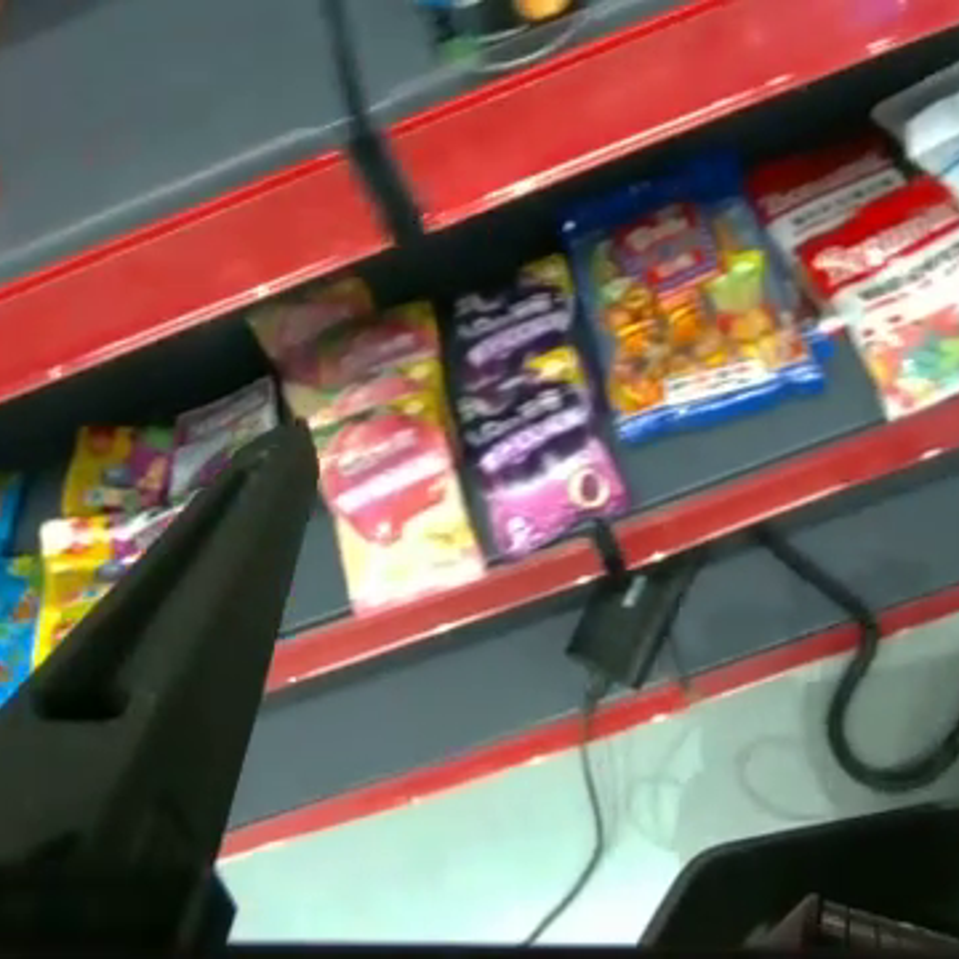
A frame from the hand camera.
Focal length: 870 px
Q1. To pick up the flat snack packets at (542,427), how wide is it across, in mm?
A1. 123 millimetres

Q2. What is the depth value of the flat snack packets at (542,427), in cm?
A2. 71.3 centimetres

